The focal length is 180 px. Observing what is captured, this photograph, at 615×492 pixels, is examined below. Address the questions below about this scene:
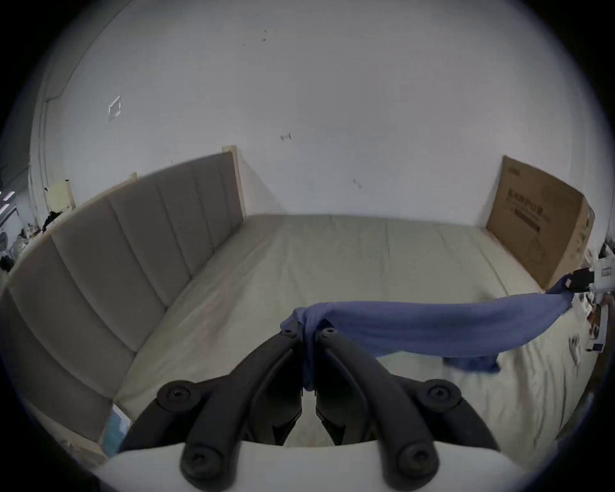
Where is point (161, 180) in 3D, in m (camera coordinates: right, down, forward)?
(-0.401, -0.183, 0.373)

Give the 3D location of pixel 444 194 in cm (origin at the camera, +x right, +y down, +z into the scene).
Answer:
(71.9, -27.5, 76.1)

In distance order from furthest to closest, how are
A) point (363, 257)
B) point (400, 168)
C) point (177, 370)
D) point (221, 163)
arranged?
1. point (400, 168)
2. point (221, 163)
3. point (363, 257)
4. point (177, 370)

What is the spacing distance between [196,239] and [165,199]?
0.184m

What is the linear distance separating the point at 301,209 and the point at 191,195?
0.540 metres

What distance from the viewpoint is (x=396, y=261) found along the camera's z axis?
0.561 metres

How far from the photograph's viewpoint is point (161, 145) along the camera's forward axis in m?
0.757

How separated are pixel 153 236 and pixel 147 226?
32 mm

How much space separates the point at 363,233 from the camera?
726mm

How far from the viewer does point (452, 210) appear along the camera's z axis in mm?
794

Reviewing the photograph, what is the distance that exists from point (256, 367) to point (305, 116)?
867mm

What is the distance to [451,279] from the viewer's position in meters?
0.463

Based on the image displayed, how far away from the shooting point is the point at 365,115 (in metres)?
0.632

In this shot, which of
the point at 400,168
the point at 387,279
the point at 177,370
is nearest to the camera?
the point at 177,370

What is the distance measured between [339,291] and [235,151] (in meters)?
0.790

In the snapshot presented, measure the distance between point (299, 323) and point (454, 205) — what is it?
1.088 m

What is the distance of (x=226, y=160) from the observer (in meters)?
0.693

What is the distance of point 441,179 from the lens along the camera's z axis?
72.2cm

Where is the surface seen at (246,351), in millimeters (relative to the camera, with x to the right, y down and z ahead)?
(-124, 213, 318)

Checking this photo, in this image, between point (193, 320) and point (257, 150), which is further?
point (257, 150)

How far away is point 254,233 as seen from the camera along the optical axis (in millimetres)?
761

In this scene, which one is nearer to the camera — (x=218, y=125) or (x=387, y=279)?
(x=387, y=279)

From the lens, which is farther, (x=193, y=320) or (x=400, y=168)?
(x=400, y=168)
